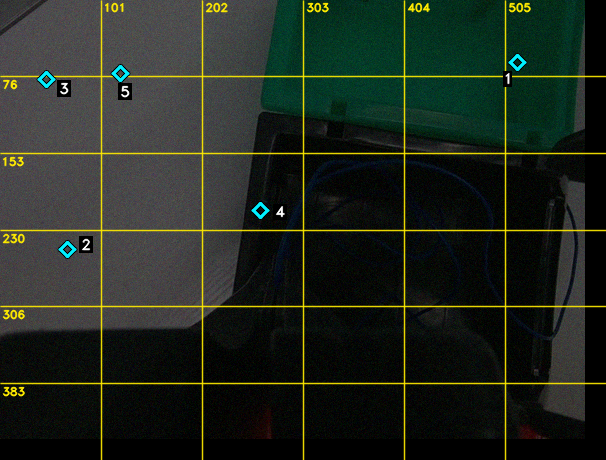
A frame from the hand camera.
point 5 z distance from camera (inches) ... 9.2
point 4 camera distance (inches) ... 6.2
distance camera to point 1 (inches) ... 9.1
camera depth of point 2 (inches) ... 9.0
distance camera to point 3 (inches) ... 9.2
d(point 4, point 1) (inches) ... 8.0
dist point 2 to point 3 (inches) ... 4.5
